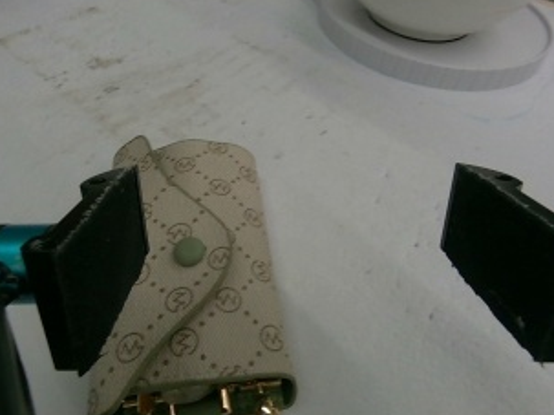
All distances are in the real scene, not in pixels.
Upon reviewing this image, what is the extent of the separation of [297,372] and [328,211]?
7.4cm

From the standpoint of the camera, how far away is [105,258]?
0.273 feet

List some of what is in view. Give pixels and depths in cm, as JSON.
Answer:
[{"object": "pouch", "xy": [196, 300], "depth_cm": 11.6}]

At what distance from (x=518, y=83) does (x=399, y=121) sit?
4.05 inches

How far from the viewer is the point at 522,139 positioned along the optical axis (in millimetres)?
229

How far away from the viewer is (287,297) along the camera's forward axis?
6.06 inches

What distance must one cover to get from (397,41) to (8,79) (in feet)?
0.80

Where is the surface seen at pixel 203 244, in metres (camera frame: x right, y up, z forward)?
(-0.023, -0.012, 0.126)

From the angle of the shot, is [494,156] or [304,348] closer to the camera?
[304,348]

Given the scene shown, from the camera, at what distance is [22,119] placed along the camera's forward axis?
0.21 metres

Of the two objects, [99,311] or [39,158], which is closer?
[99,311]

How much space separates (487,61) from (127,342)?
0.27 metres

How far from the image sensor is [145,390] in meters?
0.11

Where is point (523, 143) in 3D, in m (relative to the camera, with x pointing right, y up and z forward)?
(0.138, 0.036, 0.227)

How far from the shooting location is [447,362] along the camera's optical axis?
14.3 cm

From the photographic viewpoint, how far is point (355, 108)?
234 millimetres

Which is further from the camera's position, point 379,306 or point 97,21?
point 97,21

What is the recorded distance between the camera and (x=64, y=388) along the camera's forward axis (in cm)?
12.5
